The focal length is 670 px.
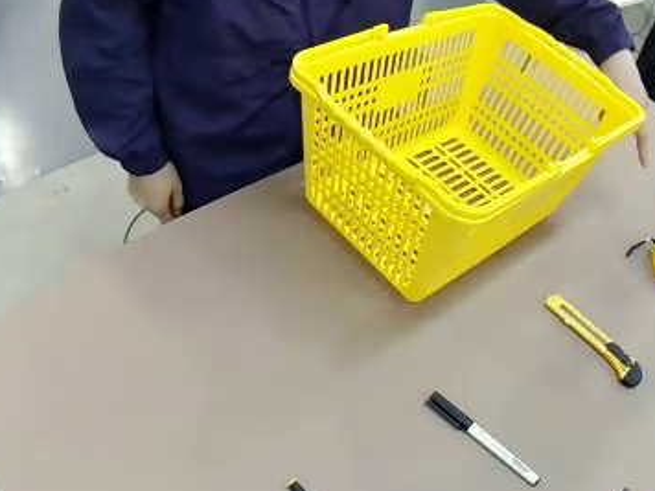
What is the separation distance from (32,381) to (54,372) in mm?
24

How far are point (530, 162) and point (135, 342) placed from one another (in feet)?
1.787

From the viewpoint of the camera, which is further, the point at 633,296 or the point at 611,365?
the point at 633,296

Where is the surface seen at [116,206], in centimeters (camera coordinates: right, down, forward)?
(-61.9, -12.2, 190.4)

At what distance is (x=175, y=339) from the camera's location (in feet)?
2.104

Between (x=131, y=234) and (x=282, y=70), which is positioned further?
(x=131, y=234)

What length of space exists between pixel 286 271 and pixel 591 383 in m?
0.360

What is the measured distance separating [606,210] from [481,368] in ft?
1.175

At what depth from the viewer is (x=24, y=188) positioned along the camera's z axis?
1895 millimetres

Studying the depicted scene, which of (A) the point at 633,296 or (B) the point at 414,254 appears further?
(A) the point at 633,296

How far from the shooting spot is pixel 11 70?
225.9 centimetres

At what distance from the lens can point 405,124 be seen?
0.842 m

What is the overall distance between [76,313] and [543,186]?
0.477 metres

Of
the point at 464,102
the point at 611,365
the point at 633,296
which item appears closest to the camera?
the point at 611,365

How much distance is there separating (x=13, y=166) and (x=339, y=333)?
165.7 centimetres

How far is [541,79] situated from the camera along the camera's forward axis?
0.813m

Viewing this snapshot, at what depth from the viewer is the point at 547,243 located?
2.680 feet

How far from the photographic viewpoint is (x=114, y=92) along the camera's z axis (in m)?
0.710

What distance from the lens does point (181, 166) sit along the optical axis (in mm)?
836

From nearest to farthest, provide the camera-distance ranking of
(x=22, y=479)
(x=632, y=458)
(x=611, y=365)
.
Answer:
(x=22, y=479), (x=632, y=458), (x=611, y=365)

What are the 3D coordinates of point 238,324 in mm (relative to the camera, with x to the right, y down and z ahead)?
(-90, 78, 666)

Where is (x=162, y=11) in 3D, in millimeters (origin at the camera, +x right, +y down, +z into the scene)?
(-182, -258, 691)

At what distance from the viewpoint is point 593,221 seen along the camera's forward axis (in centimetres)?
86.4
